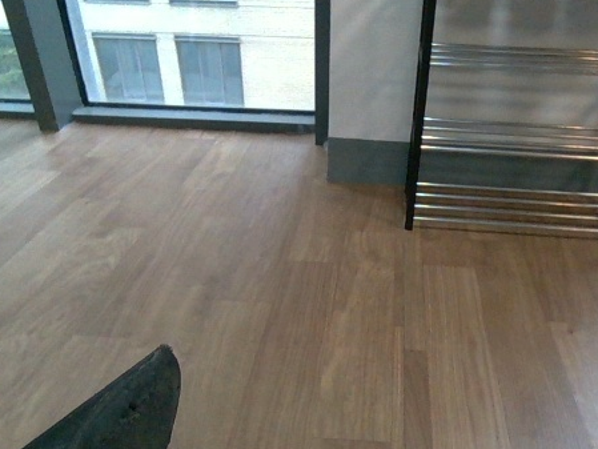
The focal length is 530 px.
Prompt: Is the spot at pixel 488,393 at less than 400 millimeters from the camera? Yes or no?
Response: No.

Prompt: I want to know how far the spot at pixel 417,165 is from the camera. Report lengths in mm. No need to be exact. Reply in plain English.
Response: Measured from the camera, the spot at pixel 417,165 is 1126 millimeters away.

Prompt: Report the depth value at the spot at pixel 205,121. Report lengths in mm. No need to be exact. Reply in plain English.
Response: Along the camera's viewing axis, the spot at pixel 205,121 is 1767 millimeters out.

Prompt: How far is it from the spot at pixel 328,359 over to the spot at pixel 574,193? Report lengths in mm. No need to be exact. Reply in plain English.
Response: The straight-line distance between the spot at pixel 328,359 and the spot at pixel 574,193 is 845 millimeters.

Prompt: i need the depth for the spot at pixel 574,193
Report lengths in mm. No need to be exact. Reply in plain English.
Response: From the viewpoint of this photo, the spot at pixel 574,193 is 1270 millimeters away.

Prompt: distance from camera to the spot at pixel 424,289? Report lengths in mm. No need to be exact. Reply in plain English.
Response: From where the picture was taken, the spot at pixel 424,289 is about 938 millimeters away.

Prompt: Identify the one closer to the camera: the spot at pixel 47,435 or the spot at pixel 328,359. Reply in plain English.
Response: Of the spot at pixel 47,435 and the spot at pixel 328,359, the one in front from the camera's view is the spot at pixel 47,435.

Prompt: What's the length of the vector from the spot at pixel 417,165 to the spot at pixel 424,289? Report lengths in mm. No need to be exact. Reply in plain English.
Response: The segment joining the spot at pixel 417,165 and the spot at pixel 424,289 has a length of 308 millimeters.

